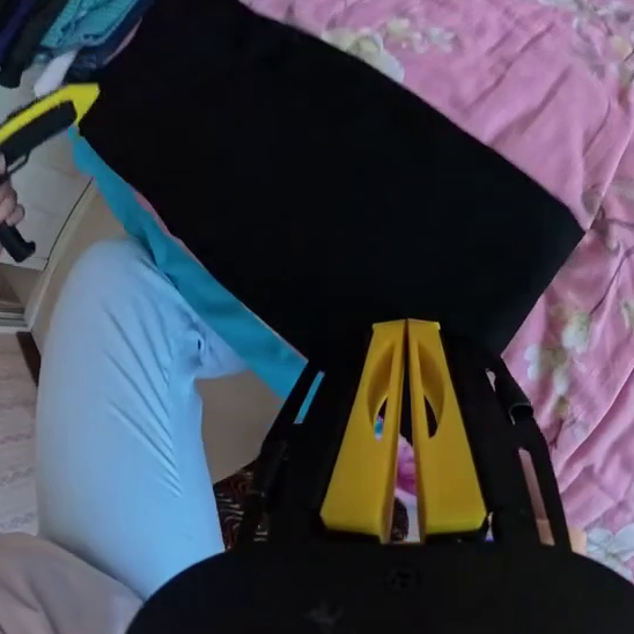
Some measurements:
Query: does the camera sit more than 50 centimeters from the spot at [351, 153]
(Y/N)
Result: N
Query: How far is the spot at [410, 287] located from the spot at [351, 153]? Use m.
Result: ~0.111 meters
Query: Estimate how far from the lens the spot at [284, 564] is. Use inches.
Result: ~1.9 inches
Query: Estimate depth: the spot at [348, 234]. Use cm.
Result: ~22.5 centimeters
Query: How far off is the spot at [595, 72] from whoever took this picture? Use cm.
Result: ~18.8 centimeters
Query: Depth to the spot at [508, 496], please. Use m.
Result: ~0.053 meters
